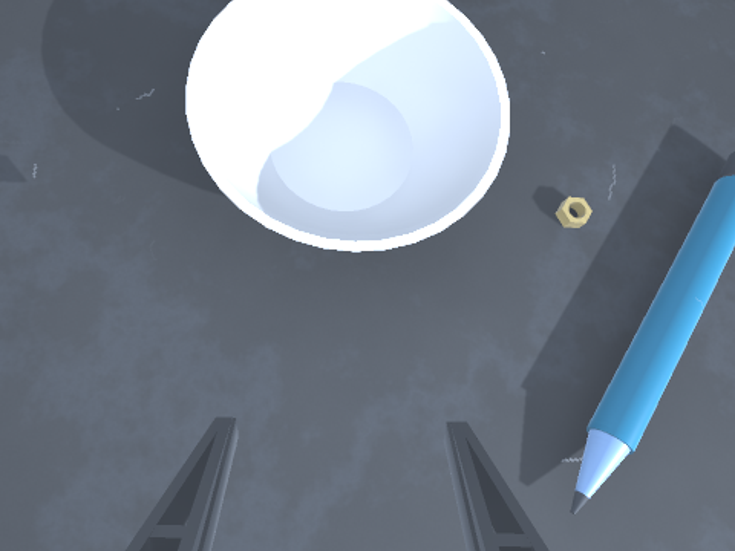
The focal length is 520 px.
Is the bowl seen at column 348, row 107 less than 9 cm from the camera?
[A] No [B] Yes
[A]

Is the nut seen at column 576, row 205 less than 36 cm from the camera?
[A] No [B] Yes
[B]

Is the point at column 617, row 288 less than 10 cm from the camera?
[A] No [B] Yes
[A]

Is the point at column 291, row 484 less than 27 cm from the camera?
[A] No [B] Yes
[B]

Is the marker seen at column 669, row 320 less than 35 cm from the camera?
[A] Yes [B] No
[A]

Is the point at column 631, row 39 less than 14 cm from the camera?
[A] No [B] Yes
[A]

